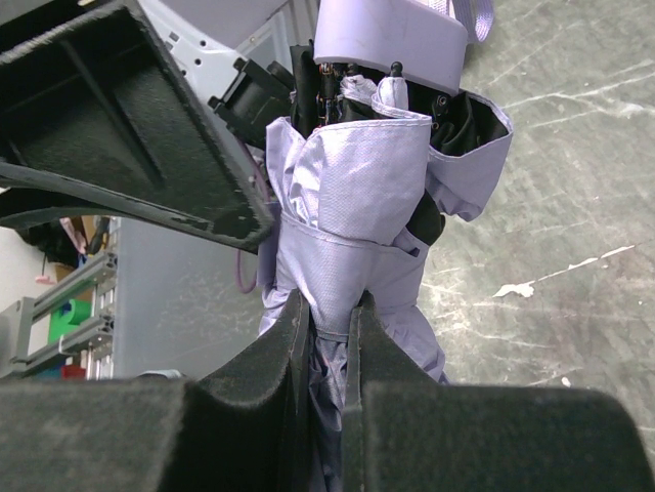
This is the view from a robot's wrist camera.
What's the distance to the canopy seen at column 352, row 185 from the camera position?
The canopy seen at column 352, row 185 has a depth from the camera of 11.8 cm.
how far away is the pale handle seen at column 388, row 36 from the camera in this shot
In camera coordinates, the pale handle seen at column 388, row 36 has a depth of 13.1 cm.
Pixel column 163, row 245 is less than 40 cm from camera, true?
No
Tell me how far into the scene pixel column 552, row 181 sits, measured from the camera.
The camera sees pixel column 552, row 181 at a depth of 38.4 cm.
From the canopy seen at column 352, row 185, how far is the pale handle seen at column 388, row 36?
Measured point to point, the canopy seen at column 352, row 185 and the pale handle seen at column 388, row 36 are 5.0 cm apart.
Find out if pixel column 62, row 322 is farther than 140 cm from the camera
No
